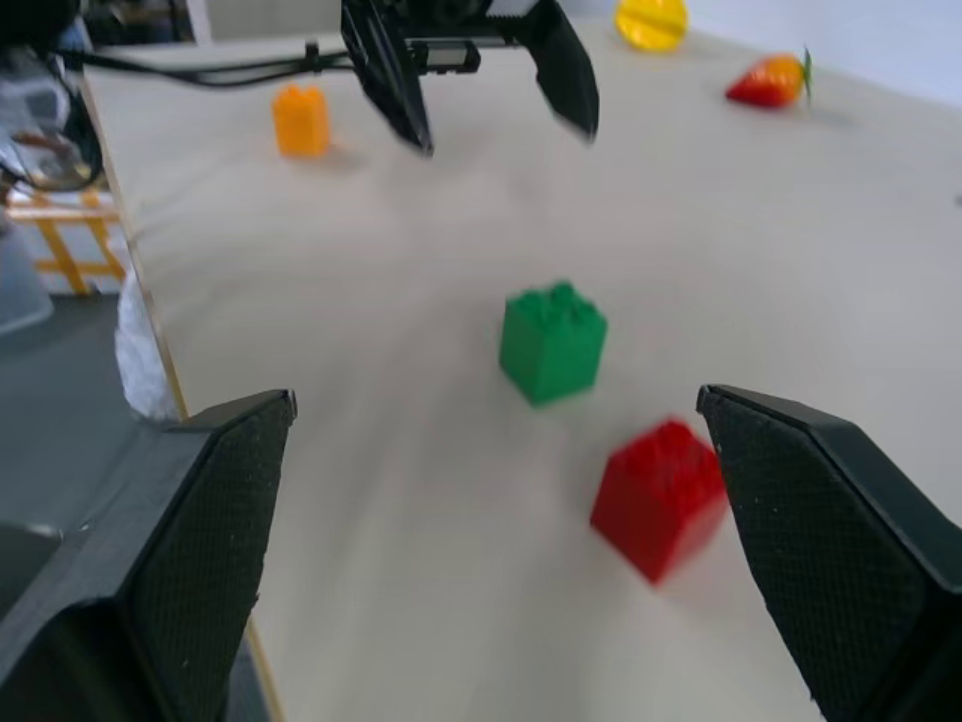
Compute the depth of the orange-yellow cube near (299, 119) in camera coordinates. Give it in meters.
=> Its depth is about 0.420 meters.
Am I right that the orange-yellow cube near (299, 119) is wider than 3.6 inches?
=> No
